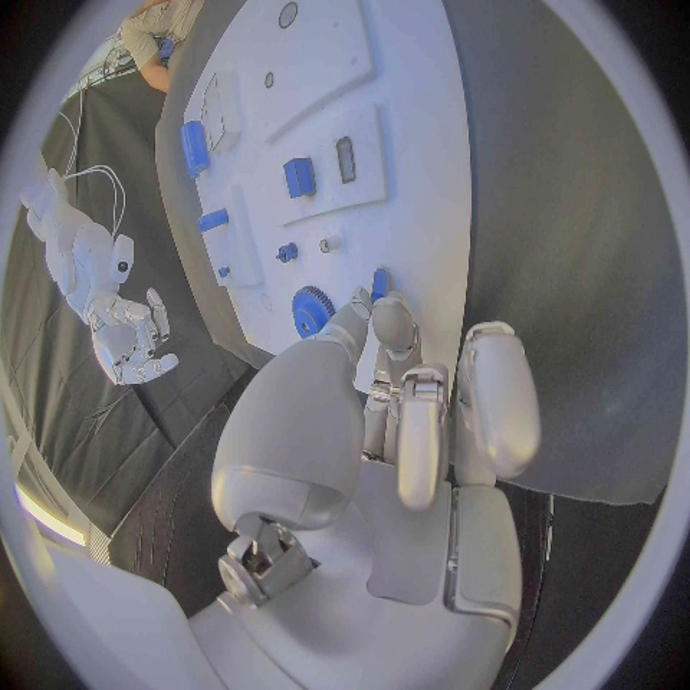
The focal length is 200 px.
### Estimate the distance between the camera and point [321, 141]. Give it in cm. Leave out the unit.
10.8

### Is the camera closer to point [312, 327] than to point [429, 259]?
no

### Depth estimate for point [462, 230], please. Give it in cm. Leave out the unit.
9.7

### Less than 40 centimeters between the lens and the blue gear at [311, 308]?
yes

### Tell me how far into the scene point [203, 220] sits, measured from the camera. Give it in cm. Leave out the unit.
17.6

### Which is further off, point [269, 260] or point [416, 249]?
point [269, 260]

### Judging from the image, how far is point [269, 260] from the blue gear at [311, 308], in cm? Leave out the unit.
8.5

